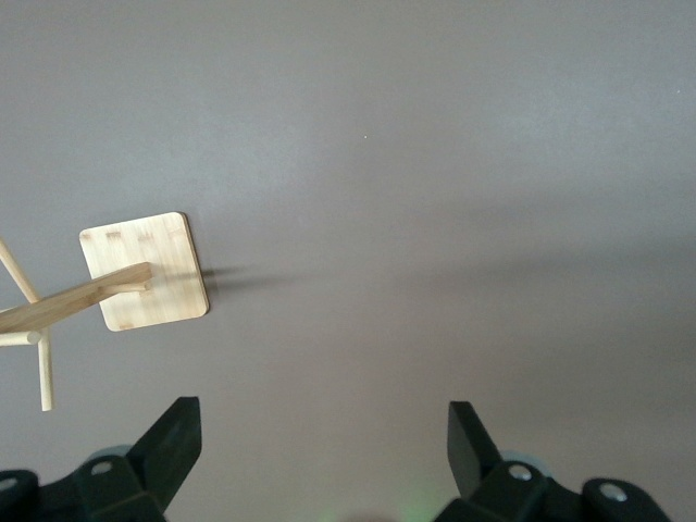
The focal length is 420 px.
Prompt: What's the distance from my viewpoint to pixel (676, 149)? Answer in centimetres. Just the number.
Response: 59.2

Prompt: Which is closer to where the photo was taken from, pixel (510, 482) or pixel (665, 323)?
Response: pixel (510, 482)

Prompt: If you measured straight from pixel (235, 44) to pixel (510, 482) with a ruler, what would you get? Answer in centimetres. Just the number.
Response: 62.1

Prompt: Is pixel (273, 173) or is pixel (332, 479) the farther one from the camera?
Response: pixel (332, 479)

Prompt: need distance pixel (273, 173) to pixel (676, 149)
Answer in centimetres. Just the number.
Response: 57.4

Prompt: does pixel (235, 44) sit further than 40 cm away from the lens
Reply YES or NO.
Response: YES

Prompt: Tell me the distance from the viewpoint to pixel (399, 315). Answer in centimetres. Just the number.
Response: 64.4

